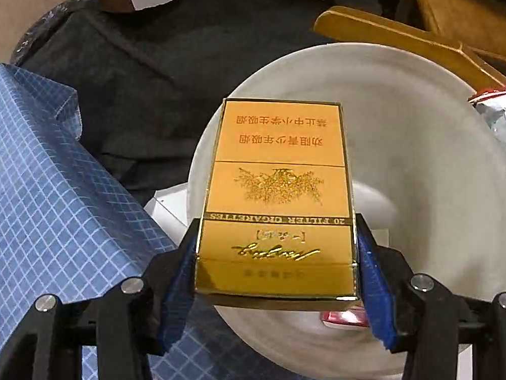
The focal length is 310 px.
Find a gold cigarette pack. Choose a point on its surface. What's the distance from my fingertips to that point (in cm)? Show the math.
Where the fingertips would meet: at (276, 230), depth: about 13.1 cm
Gold cigarette pack: at (276, 243), depth: about 9.6 cm
Forward = object depth - fingertip depth = 9.6 - 13.1 = -3.5 cm
Right of the fingertips: about 0.0 cm
Down from the fingertips: about -0.5 cm
Straight-line distance = sqrt(forward^2 + right^2 + down^2) = sqrt((-3.5)^2 + 0.0^2 + (-0.5)^2) = 3.5 cm
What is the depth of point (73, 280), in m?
0.18
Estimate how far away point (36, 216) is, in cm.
20.2
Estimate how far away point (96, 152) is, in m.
0.74
